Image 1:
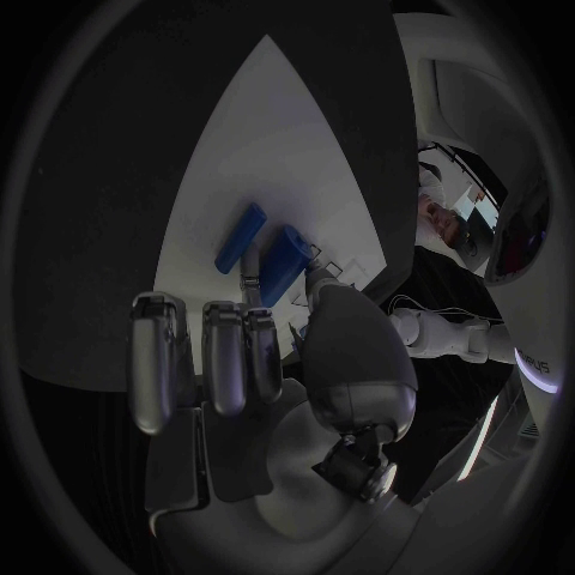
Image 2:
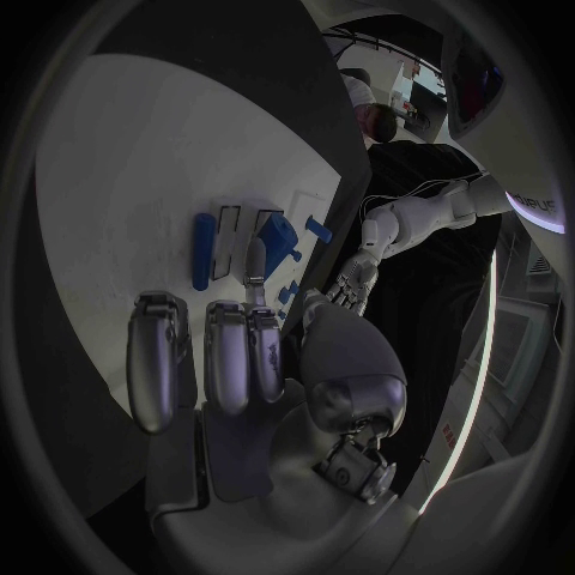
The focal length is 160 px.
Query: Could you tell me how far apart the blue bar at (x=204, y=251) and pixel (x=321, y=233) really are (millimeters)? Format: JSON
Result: {"answer_mm": 182}
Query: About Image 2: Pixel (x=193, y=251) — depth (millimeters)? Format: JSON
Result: {"answer_mm": 113}
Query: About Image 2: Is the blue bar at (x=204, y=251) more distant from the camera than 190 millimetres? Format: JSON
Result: {"answer": false}
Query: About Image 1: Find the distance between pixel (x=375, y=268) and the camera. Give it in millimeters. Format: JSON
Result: {"answer_mm": 313}
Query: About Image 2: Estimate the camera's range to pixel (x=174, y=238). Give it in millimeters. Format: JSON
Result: {"answer_mm": 96}
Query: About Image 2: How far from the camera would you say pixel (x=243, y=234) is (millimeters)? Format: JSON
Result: {"answer_mm": 139}
